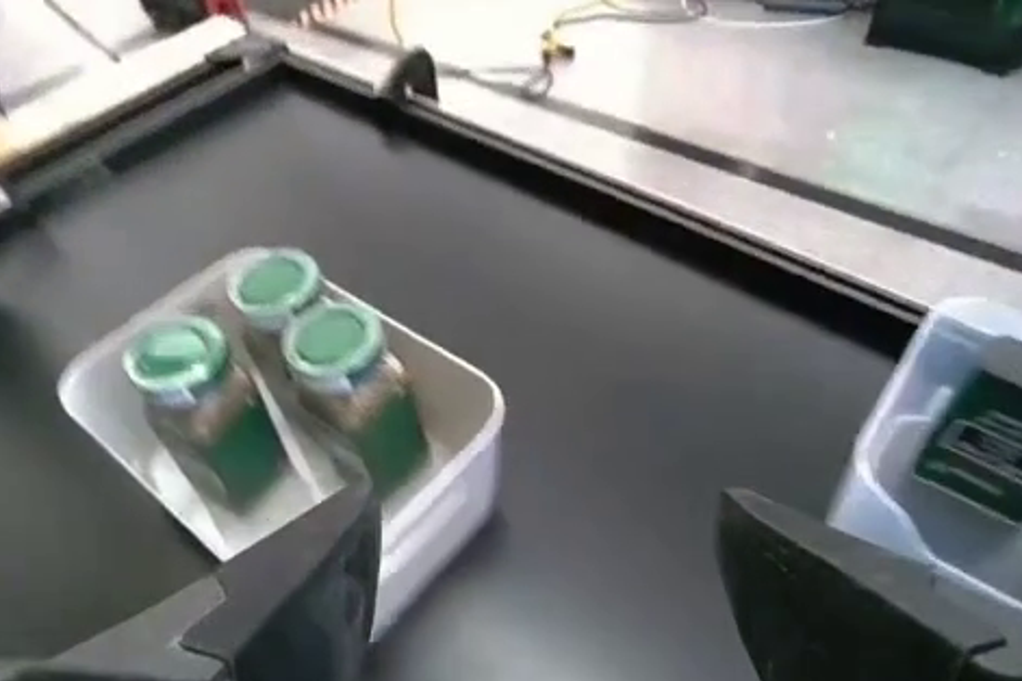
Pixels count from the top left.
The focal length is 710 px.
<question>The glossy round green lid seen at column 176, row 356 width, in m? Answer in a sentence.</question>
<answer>The width across the glossy round green lid seen at column 176, row 356 works out to 0.046 meters.</answer>
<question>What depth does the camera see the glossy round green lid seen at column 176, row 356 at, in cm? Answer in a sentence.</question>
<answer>From the lens, the glossy round green lid seen at column 176, row 356 is about 31.7 centimeters away.</answer>
